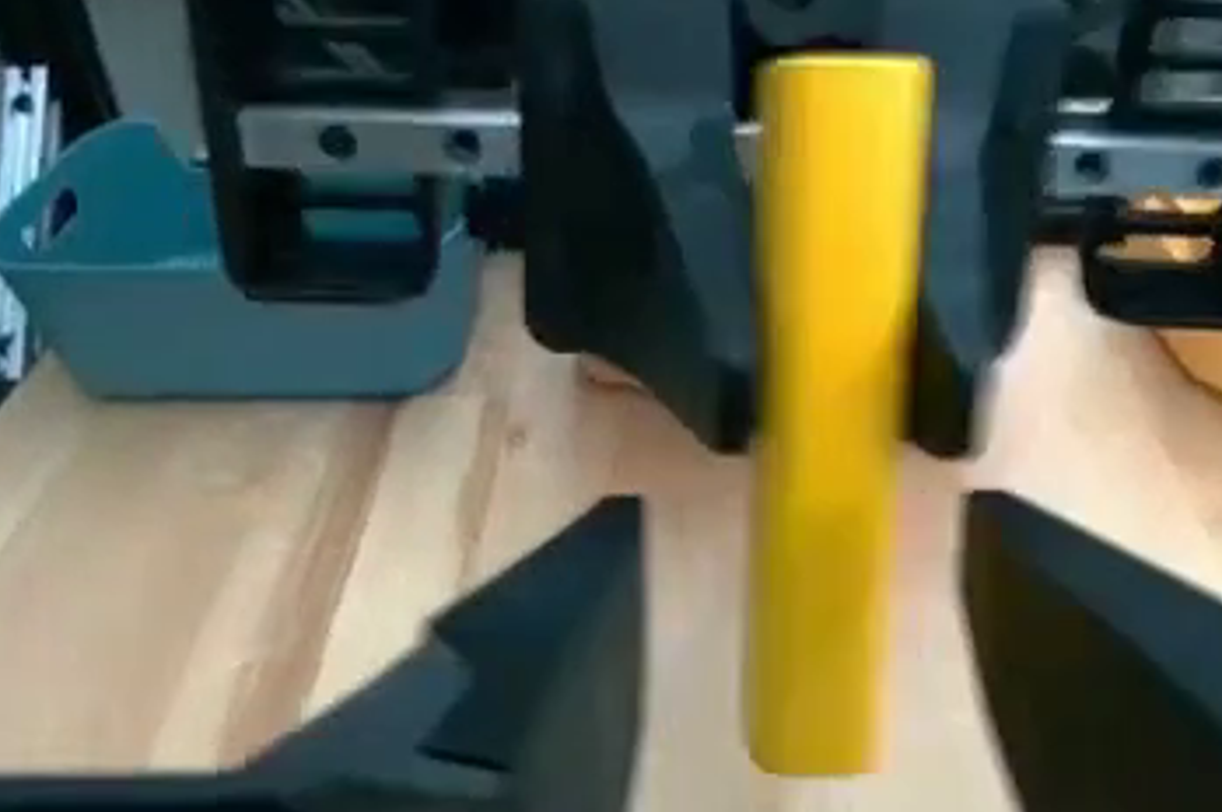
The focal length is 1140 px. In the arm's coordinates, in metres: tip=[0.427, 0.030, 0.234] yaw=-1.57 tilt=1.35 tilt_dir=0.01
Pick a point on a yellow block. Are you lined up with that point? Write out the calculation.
Yellow block: pixel (845, 106)
Spot straight below the gripper: (807, 620)
Error right in the picture ≈ 0.005 m
Error up in the picture ≈ 0.020 m
Picture right, in the arm's axes = (cos(yaw), sin(yaw)) = (cos(-1.57), sin(-1.57)) = (0.001, -1.000)
Picture up, in the arm's axes = (-sin(yaw), cos(yaw)) = (1.000, 0.001)
Move = error right × picture right + error up × picture up = 0.005 × (0.001, -1.000) + 0.020 × (1.000, 0.001) = (0.020, -0.005) m
Goal = tip + move = (0.427, 0.030) + (0.020, -0.005) = (0.447, 0.025) m
Length of the move = √(0.020² + (-0.005)²) = 0.021 m
Lined up (within 0.02 m)? 0.021 ≥ 0.02, so no
